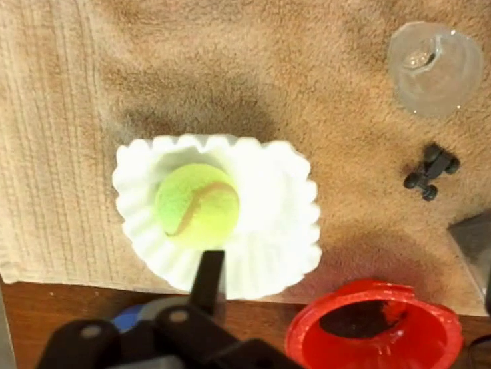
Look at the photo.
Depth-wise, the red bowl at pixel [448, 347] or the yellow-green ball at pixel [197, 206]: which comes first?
the yellow-green ball

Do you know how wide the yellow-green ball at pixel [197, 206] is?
6.2 cm

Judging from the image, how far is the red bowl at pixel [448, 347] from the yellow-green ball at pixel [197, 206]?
24.9 cm

